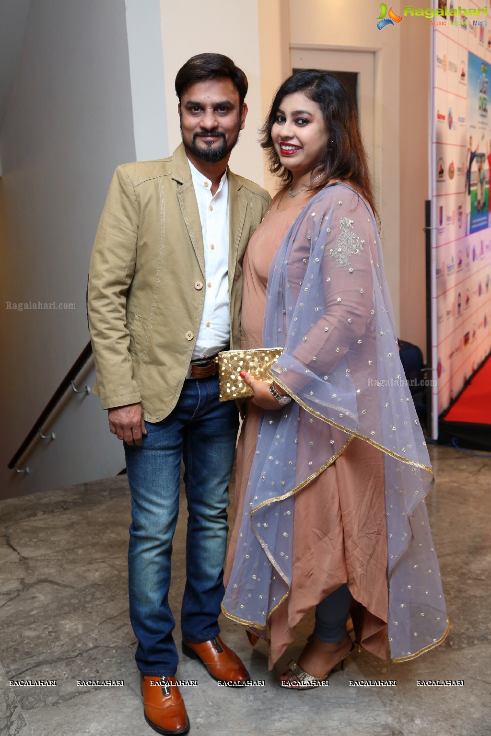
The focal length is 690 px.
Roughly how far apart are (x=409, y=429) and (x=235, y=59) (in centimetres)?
221

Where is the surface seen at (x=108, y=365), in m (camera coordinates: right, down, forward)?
(-0.32, -0.01, 1.63)

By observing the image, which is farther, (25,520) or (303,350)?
(25,520)

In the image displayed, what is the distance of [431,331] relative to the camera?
3.89 metres

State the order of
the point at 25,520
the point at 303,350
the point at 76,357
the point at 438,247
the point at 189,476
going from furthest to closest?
the point at 76,357, the point at 438,247, the point at 25,520, the point at 189,476, the point at 303,350

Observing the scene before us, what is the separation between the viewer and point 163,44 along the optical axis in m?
2.99

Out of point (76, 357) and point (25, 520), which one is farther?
point (76, 357)

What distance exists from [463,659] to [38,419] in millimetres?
3883

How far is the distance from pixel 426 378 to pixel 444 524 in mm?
1540

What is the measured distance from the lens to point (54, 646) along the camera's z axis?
209 cm

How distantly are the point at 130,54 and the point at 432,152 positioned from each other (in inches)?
64.1

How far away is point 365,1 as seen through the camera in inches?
176

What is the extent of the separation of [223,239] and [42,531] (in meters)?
1.78

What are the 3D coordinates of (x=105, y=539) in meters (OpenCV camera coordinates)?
(-0.58, 0.71, 2.83)

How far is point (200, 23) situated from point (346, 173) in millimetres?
1856

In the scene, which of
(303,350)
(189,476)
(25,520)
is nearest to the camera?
(303,350)

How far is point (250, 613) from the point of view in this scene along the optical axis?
1699 mm

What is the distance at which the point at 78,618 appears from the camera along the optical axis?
2240 millimetres

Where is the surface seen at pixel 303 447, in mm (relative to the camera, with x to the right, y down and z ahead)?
(138, 191, 1644)

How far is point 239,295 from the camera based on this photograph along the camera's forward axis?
177cm

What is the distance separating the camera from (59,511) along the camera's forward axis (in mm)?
3152

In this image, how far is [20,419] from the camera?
685 centimetres
